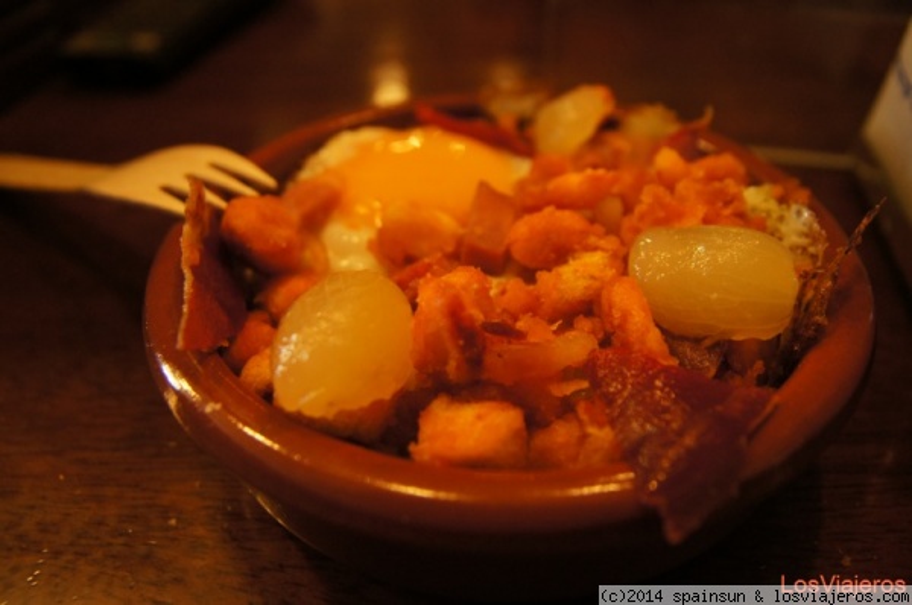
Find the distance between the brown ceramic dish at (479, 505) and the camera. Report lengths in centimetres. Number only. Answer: 16.1
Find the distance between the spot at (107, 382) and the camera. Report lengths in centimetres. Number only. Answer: 24.2
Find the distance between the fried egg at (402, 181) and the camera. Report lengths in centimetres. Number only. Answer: 26.5
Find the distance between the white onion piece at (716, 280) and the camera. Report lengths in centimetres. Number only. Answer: 19.0
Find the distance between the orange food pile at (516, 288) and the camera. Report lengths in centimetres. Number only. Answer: 20.7
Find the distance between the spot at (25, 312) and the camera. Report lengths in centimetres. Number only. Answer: 26.6
